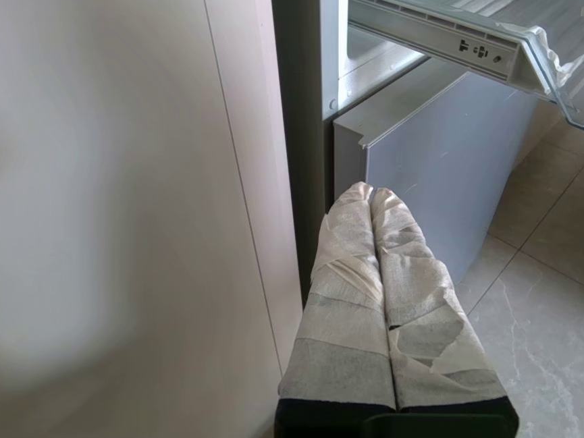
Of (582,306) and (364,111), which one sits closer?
(364,111)

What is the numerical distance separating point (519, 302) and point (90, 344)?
1118 mm

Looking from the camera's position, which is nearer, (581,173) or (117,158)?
(117,158)

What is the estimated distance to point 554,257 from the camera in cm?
124.4

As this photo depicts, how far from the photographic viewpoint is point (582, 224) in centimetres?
131.9

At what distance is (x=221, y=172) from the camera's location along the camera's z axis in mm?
409

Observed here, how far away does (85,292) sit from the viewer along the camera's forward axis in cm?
35.3

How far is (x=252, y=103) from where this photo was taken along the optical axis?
1.312 ft

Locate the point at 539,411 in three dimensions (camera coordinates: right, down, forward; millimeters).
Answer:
(578, 451, 968)

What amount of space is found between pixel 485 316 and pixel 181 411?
0.88 metres

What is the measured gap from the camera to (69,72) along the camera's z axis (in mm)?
270

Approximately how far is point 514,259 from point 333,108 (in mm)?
1029

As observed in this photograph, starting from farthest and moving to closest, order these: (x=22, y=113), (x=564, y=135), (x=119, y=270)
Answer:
1. (x=564, y=135)
2. (x=119, y=270)
3. (x=22, y=113)

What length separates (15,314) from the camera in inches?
12.44

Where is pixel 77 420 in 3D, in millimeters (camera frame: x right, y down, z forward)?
(-194, 184, 413)

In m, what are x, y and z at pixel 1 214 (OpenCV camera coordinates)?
(-0.173, -0.002, 0.278)

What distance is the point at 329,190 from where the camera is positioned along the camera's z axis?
534mm

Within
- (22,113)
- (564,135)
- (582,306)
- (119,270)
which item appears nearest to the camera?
(22,113)

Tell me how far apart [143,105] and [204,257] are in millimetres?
178

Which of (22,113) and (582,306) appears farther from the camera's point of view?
(582,306)

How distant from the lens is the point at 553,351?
105.6 centimetres

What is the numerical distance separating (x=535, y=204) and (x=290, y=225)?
116.0 cm

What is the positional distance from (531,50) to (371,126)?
0.16 m
